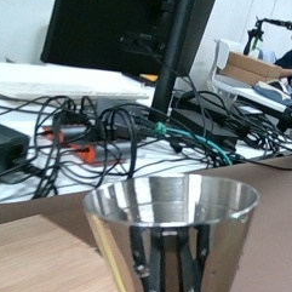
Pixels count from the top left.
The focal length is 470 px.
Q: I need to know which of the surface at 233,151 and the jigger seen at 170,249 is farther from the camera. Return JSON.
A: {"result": "surface at 233,151"}
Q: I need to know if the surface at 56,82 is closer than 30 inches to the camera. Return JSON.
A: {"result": false}
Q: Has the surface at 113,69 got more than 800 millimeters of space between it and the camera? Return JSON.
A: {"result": true}
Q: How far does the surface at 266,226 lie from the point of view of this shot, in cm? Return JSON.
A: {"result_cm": 71.4}
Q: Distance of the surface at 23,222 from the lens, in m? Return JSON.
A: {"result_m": 0.515}
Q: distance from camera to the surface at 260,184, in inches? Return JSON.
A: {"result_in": 35.5}
